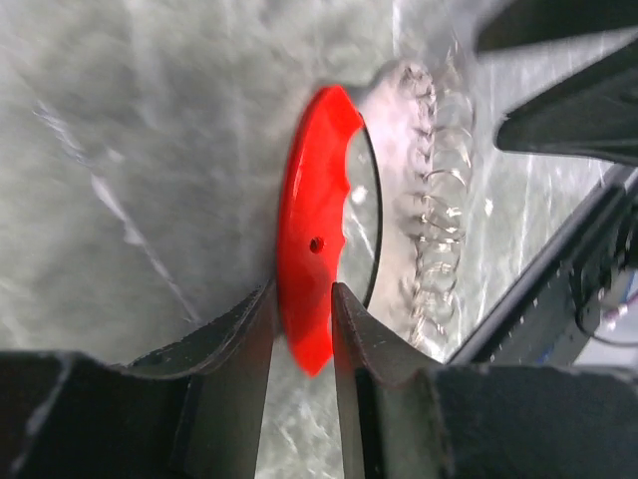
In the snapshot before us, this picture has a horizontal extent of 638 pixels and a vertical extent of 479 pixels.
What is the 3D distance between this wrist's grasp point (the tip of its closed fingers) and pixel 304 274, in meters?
0.007

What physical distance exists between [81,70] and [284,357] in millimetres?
124

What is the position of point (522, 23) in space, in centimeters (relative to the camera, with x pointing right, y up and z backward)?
(7.7, 8.2, -14.4)

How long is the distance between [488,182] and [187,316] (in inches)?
7.30

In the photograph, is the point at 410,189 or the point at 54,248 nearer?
the point at 54,248

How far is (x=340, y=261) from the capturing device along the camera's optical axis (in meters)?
0.173

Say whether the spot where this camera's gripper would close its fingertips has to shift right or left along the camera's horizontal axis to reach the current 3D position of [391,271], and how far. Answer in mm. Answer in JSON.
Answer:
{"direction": "right", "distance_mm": 42}

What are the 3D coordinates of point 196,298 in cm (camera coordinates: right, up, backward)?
(-4.2, -2.0, -13.6)

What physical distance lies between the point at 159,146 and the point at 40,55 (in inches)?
1.38

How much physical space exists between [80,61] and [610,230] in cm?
41.0

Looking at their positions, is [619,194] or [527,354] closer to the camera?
[527,354]

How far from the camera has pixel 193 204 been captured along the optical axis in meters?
0.129

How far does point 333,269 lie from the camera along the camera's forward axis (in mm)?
165

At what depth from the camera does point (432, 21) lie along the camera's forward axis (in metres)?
0.176

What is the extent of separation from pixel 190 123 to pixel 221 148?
1.3 cm

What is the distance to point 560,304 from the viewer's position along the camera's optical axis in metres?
0.329

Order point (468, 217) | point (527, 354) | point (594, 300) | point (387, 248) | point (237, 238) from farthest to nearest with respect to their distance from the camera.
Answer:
1. point (594, 300)
2. point (527, 354)
3. point (468, 217)
4. point (387, 248)
5. point (237, 238)

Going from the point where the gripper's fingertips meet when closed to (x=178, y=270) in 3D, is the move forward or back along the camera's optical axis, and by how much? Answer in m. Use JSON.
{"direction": "back", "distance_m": 0.019}

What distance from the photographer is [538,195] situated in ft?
0.892

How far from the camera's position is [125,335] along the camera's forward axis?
0.408ft

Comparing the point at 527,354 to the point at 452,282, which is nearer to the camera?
the point at 452,282

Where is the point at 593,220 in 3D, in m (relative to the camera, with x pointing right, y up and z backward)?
(0.246, 0.020, -0.344)

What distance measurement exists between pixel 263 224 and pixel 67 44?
0.257 ft

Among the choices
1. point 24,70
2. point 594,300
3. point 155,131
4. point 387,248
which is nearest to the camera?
point 24,70

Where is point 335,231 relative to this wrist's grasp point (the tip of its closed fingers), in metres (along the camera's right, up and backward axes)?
(0.013, 0.022, -0.012)

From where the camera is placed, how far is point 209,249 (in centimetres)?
13.5

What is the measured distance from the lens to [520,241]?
0.270 meters
